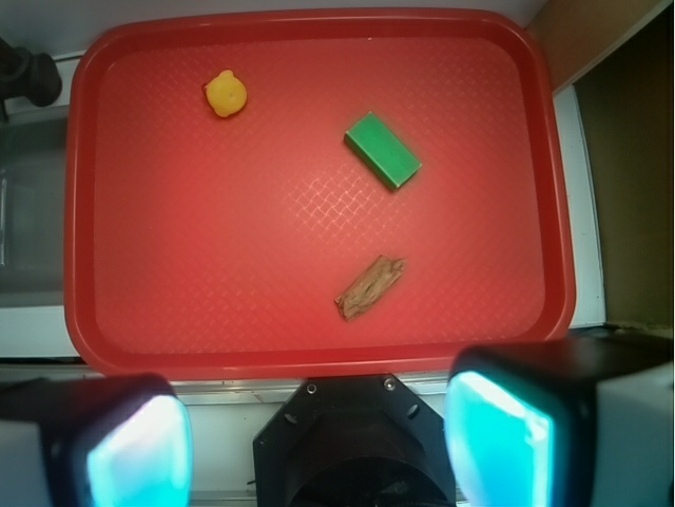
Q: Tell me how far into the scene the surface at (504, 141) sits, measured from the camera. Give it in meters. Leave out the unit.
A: 0.306
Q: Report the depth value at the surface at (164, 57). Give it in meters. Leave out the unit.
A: 0.308
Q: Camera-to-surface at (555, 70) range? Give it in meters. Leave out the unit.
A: 0.292
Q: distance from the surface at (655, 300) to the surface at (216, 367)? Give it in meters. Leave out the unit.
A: 0.363
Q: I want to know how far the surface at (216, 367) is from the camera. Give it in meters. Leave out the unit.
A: 0.271
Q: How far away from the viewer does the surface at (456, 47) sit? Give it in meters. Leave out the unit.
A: 0.312
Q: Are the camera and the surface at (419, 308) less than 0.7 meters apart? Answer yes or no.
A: Yes.
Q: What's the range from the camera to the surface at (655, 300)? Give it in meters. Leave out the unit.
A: 0.261
